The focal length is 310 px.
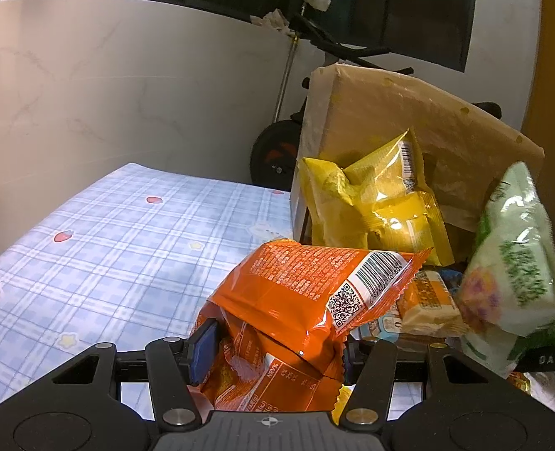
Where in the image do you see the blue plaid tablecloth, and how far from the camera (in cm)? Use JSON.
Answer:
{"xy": [110, 241], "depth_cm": 33.8}

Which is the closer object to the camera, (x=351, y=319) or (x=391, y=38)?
(x=351, y=319)

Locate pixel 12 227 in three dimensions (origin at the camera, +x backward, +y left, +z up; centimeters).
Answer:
(-73.8, 88.6, 1.5)

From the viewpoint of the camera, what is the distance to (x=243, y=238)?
0.40m

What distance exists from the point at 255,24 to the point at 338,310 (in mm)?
1689

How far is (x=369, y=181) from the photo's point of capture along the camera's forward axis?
24.3cm

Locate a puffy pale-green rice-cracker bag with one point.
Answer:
(517, 262)

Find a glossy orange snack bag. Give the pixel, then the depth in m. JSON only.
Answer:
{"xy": [301, 299], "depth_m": 0.119}

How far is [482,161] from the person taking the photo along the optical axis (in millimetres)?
283

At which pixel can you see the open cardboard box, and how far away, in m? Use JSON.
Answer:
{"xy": [422, 116], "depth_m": 0.275}

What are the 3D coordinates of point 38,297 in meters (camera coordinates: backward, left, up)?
(-0.221, 0.230, -0.064)

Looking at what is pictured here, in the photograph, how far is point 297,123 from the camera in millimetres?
1312

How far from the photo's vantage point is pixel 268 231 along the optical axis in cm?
42.6

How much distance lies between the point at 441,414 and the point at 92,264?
33.9 cm

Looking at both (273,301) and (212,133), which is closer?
(273,301)

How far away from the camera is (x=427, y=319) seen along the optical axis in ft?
0.64

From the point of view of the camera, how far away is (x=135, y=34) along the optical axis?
86.1 cm

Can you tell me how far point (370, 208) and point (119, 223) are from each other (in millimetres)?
325

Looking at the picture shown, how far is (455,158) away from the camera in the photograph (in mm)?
288

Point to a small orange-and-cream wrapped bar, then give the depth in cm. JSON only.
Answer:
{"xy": [430, 303], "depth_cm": 20.5}

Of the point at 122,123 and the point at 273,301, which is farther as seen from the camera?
the point at 122,123

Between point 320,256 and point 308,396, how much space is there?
0.200 ft
